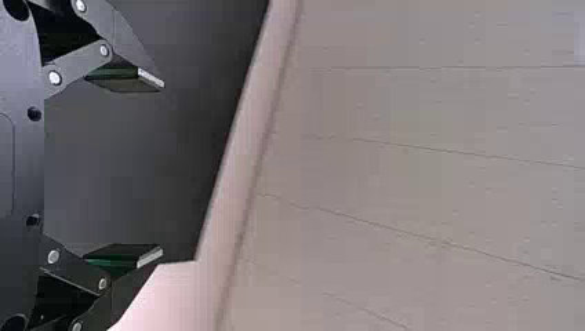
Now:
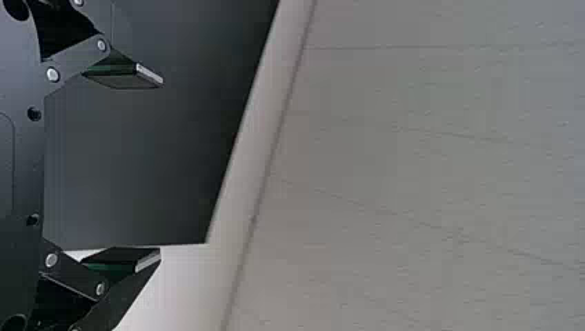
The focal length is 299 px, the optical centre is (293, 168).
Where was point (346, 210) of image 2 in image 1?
[334, 222]
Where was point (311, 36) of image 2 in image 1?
[294, 56]
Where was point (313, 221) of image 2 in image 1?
[302, 234]
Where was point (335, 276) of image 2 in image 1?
[326, 288]
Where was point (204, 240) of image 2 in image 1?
[194, 257]
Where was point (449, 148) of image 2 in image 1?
[428, 161]
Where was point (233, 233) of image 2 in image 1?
[223, 250]
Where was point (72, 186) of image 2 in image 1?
[63, 209]
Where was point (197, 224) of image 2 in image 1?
[189, 239]
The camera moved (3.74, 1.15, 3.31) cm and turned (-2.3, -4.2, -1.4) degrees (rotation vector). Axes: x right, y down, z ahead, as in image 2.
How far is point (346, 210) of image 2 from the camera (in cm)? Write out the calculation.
Match in image 1: (334, 222)
Lens distortion: small
Corrected for the turn = (334, 222) rotated by (2.3, 4.2, 1.4) degrees = (355, 212)
Disparity in x = 355 - 346 = 9 px, too small to triangulate
Depth: about 109.1 cm
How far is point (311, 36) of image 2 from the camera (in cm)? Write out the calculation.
Match in image 1: (294, 56)
Lens distortion: small
Corrected for the turn = (294, 56) rotated by (2.3, 4.2, 1.4) degrees = (319, 42)
Disparity in x = 319 - 311 = 8 px, too small to triangulate
Depth: about 131.7 cm
